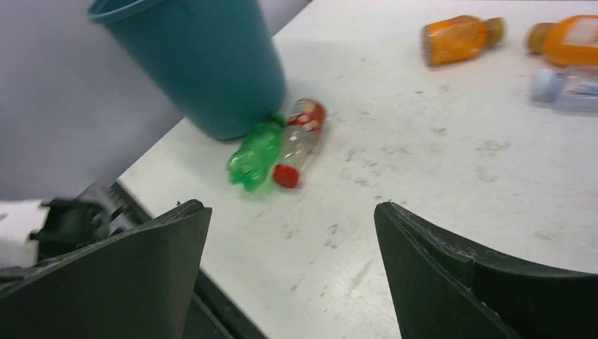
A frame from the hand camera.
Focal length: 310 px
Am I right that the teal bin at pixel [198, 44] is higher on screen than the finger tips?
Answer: Yes
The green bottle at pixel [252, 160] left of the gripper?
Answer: Yes
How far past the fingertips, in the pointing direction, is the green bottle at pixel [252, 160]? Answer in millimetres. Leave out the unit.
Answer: 215
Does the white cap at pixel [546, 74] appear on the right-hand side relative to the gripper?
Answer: Yes
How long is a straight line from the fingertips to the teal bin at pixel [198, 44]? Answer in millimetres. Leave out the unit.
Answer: 339
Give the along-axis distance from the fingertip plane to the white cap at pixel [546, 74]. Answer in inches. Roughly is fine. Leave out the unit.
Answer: 10
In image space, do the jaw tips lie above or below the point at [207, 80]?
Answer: Below
